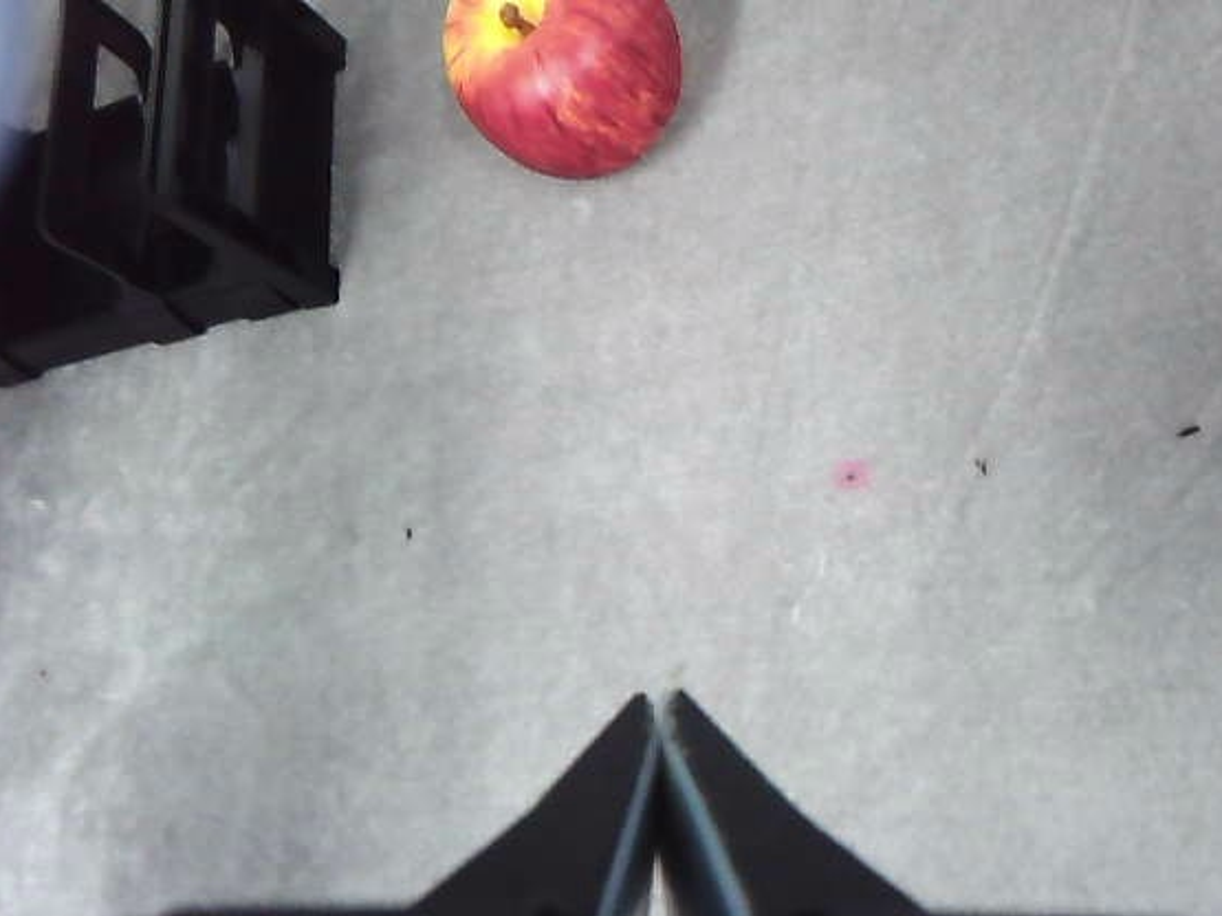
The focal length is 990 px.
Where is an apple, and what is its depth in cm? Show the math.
Pixel: (571, 82)
Opposite edges: (454, 89), (679, 89)
Apparent size = 679 - 454 = 225 px
Physical size ≈ 7.1 cm
Depth = focal length × physical size / apparent size = 990 × 7.1 / 225 = 31.2 cm
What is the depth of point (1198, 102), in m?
0.283
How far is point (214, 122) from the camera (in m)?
0.350
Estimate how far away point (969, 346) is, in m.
0.294
